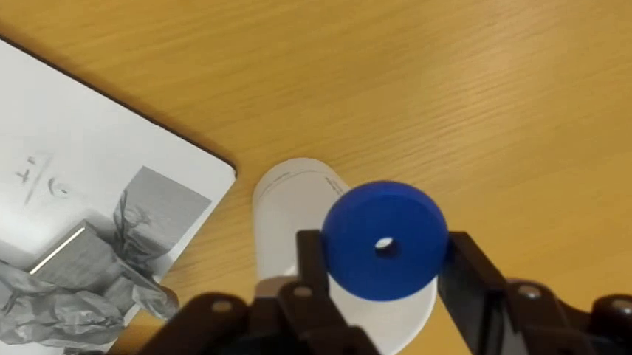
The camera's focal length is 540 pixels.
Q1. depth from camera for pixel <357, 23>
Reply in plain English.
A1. In this image, the depth of pixel <357, 23> is roughly 30.2 cm.

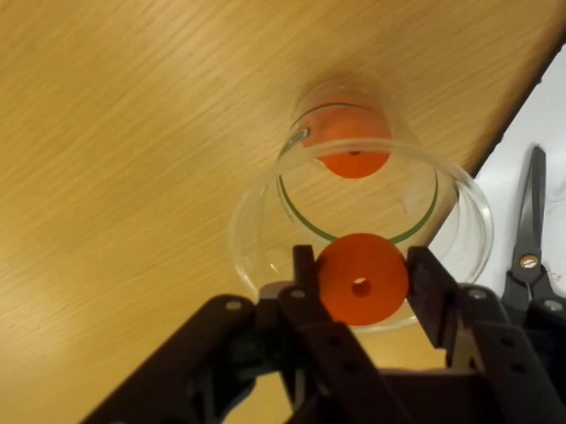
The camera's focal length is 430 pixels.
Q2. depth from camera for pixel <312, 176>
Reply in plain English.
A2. In this image, the depth of pixel <312, 176> is roughly 26.6 cm.

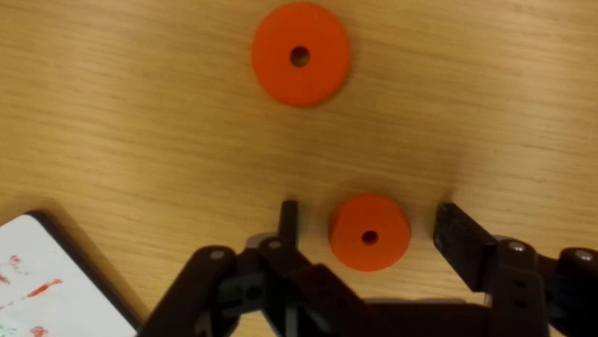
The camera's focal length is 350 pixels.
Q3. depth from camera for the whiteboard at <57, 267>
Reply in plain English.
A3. In this image, the depth of the whiteboard at <57, 267> is roughly 17.0 cm.

